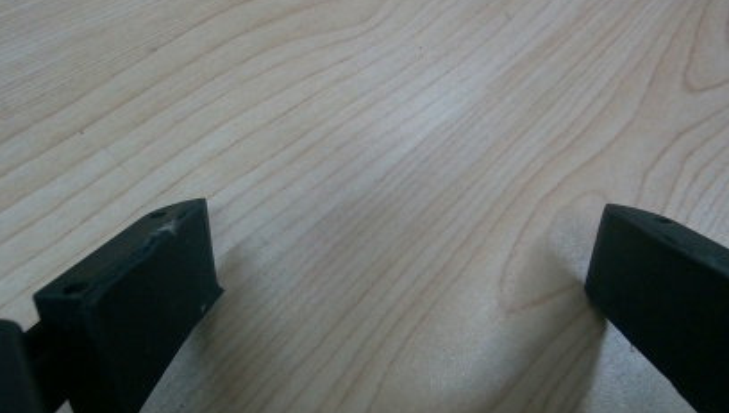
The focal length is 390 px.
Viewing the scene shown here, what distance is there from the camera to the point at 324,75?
12.2 centimetres

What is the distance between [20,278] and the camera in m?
0.094

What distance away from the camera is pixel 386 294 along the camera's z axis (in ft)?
0.306

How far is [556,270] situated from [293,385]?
0.224 feet

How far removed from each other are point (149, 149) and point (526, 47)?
4.83 inches

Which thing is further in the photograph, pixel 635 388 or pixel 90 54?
pixel 90 54

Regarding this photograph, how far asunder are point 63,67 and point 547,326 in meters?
0.161

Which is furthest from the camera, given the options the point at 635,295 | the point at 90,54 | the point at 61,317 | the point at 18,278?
the point at 90,54

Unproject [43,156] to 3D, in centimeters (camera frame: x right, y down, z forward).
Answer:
(-9.1, -1.4, 10.9)

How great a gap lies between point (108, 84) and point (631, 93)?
0.164 meters

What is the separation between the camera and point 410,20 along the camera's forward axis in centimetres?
13.3

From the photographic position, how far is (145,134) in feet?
0.368

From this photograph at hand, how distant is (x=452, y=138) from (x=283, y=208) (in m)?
0.052

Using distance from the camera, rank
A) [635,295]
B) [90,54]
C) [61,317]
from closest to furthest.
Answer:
[61,317] → [635,295] → [90,54]

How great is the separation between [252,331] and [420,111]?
76mm

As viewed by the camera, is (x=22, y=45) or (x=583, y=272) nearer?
(x=583, y=272)

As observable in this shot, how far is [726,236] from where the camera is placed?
3.95 inches

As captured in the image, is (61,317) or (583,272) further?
(583,272)

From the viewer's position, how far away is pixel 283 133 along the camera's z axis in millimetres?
113

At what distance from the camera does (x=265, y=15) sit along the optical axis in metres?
0.134

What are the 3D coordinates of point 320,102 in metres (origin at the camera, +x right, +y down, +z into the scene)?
(-0.013, -0.032, 0.117)

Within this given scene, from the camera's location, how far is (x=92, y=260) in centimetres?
6.1

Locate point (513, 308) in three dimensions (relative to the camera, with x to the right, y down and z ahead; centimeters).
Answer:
(3.5, 2.4, 9.2)
